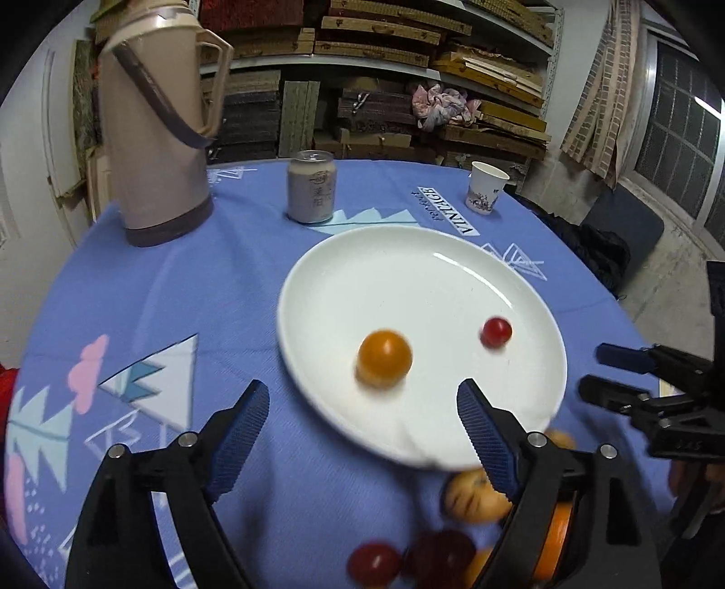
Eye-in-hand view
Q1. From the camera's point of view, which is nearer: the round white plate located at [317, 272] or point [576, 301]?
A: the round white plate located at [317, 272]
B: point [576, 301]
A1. A

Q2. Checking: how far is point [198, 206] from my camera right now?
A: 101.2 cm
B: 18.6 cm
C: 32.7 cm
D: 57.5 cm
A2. C

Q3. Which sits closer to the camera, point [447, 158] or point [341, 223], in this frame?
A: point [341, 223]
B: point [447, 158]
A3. A

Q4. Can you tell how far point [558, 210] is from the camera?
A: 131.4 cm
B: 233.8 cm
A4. A

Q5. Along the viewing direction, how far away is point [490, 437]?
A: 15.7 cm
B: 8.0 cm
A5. B

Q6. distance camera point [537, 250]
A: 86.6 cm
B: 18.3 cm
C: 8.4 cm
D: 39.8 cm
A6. D

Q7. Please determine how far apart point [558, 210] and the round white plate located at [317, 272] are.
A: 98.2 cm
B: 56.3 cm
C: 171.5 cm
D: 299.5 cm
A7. C

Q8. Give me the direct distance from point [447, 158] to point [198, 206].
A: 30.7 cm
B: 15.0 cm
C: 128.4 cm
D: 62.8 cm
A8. C

